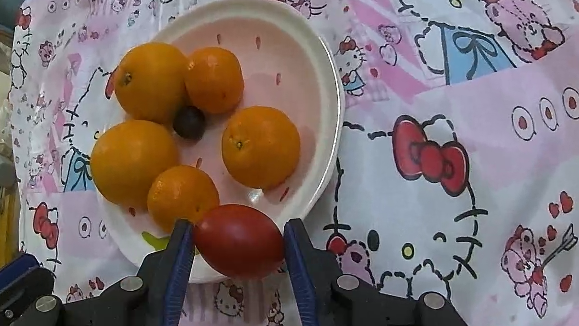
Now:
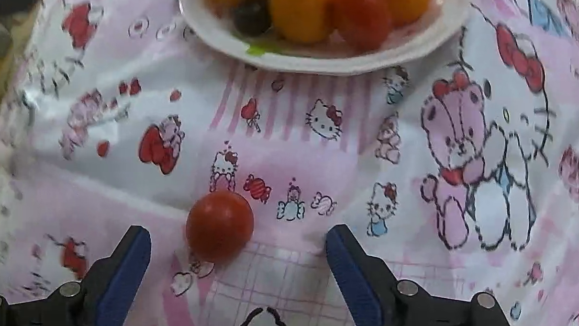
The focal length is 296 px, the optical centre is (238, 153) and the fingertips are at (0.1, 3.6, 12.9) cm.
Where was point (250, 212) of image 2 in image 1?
out of view
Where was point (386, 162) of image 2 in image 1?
out of view
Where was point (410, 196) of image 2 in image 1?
out of view
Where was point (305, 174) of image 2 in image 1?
out of view
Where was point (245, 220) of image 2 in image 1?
out of view
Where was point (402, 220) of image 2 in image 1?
out of view
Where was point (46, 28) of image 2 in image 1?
[25, 226]
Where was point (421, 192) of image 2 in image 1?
out of view
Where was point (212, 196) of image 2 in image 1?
out of view
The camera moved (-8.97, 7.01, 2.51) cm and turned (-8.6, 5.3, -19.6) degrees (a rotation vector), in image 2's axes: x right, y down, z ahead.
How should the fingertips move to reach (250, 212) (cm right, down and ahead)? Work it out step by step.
Match in image 1: out of view, so can't triangulate
Depth by eye ~ 13.1 cm
Right of the camera = (x - centre x) * depth / focal length = (250 - 238) * 13.1 / 296 = 0.5 cm
Down from the camera = (y - centre y) * depth / focal length = (212 - 153) * 13.1 / 296 = 2.6 cm
From the fingertips = (right, down, depth) - fingertips = (0.5, 2.6, 13.1) - (0.1, 3.6, 12.9) = (0.4, -1.0, 0.2) cm
Would the fingertips close on that exact spot? yes
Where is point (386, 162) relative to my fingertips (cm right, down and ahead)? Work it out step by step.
Match in image 1: out of view, so can't triangulate
Depth by eye ~ 12.3 cm
Right of the camera ~ 6.8 cm
Down from the camera ~ 0.4 cm
From the fingertips = (right, down, depth) - fingertips = (6.8, 0.4, 12.3) - (0.1, 3.6, 12.9) = (6.7, -3.2, -0.6) cm
Would the fingertips close on that exact spot? no
